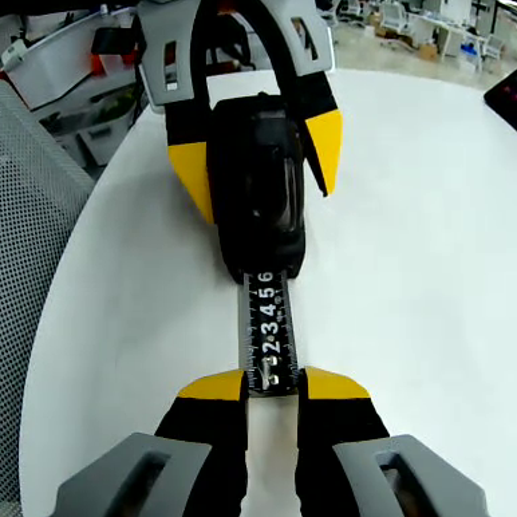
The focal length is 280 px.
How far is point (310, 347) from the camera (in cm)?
13.4
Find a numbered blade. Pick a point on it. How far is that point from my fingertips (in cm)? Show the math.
Where the fingertips would meet: pixel (282, 358), depth ≈ 12.5 cm
Numbered blade: pixel (268, 356), depth ≈ 11.9 cm
Ahead = object depth - fingertip depth = 11.9 - 12.5 = -0.6 cm
Right of the fingertips ≈ -0.6 cm
Down from the fingertips ≈ -0.4 cm
Distance = sqrt(ahead^2 + right^2 + down^2) = sqrt((-0.6)^2 + (-0.6)^2 + (-0.4)^2) = 0.9 cm
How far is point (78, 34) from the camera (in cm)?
67.5
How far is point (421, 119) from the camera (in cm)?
29.3
